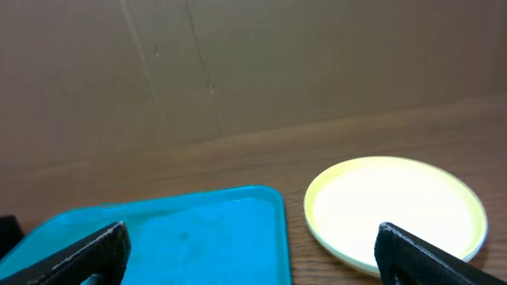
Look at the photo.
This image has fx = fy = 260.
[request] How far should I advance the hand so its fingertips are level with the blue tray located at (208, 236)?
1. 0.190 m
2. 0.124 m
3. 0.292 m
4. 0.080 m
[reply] 1. 0.190 m
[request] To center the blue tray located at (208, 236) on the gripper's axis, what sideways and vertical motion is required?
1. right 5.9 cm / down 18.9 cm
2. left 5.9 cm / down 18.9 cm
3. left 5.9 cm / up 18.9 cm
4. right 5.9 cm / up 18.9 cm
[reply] 2. left 5.9 cm / down 18.9 cm
